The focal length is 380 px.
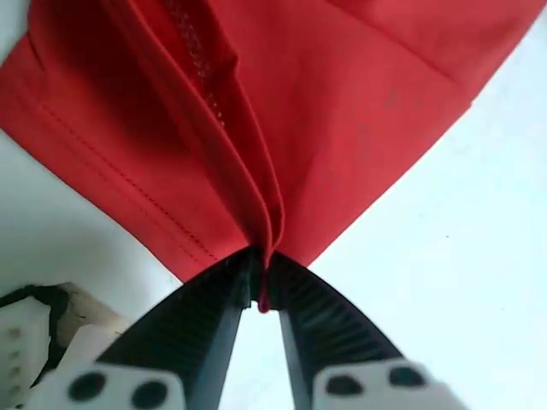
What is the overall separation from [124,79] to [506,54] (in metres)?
0.146

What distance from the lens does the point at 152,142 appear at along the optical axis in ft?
0.469

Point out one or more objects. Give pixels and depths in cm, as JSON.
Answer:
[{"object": "red shirt", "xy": [342, 127], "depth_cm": 15.0}]

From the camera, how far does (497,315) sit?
0.191 metres

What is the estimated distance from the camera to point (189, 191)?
15.1 cm

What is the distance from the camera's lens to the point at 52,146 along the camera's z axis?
5.47 inches

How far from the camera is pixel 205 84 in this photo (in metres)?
0.140

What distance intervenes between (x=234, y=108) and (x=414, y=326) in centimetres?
13.2

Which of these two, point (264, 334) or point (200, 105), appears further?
point (264, 334)

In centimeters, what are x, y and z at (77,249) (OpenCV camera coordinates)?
(-8.1, 1.8, 15.2)

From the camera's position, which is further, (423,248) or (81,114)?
(423,248)

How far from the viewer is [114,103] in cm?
13.7

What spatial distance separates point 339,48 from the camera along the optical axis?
0.465 ft

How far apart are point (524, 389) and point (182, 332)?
0.677 ft

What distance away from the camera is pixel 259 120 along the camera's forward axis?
146 millimetres

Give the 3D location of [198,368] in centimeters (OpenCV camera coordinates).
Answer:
(-1.8, 3.5, 8.2)

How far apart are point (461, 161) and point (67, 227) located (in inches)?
6.40
